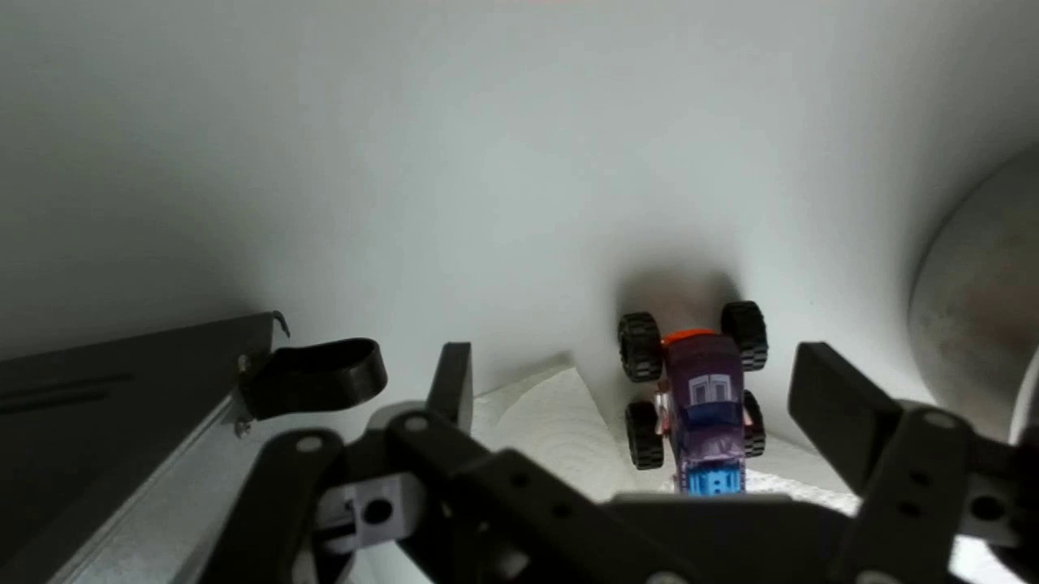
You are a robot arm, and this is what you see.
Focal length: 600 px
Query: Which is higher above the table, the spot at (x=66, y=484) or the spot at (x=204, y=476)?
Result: the spot at (x=66, y=484)
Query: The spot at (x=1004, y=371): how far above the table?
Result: around 6.8 cm
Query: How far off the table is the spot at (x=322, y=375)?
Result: around 5.7 cm
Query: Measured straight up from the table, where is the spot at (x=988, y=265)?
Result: around 3.8 cm
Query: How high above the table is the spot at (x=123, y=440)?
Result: around 10.0 cm
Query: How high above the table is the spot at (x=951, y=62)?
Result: around 0.0 cm
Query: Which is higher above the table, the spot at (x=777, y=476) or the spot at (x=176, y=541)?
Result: the spot at (x=176, y=541)
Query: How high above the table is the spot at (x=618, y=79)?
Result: around 0.0 cm
